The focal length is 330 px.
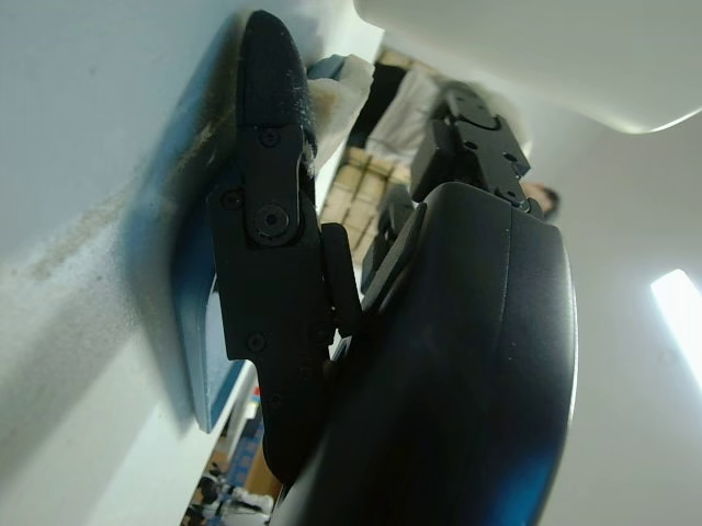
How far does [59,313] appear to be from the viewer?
0.06 metres

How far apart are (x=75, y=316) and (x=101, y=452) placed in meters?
0.06

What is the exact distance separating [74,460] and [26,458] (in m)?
0.03

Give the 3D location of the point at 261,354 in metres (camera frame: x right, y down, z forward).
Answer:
(-0.017, 0.022, 0.074)

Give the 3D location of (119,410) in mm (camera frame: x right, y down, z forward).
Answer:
(-66, 46, 99)

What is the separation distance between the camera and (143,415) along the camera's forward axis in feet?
0.41

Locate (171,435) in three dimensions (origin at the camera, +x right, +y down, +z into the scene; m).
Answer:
(-0.092, 0.098, 0.180)

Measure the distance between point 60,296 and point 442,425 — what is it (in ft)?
0.22

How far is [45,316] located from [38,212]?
2.0 cm

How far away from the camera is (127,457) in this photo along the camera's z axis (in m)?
0.12

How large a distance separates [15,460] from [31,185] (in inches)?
2.09

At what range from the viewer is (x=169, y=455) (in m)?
0.19

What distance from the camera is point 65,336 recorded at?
0.06 metres

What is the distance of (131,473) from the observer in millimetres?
134

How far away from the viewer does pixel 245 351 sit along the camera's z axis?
0.07m

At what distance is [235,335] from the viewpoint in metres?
0.07

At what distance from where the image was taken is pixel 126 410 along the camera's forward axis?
105mm
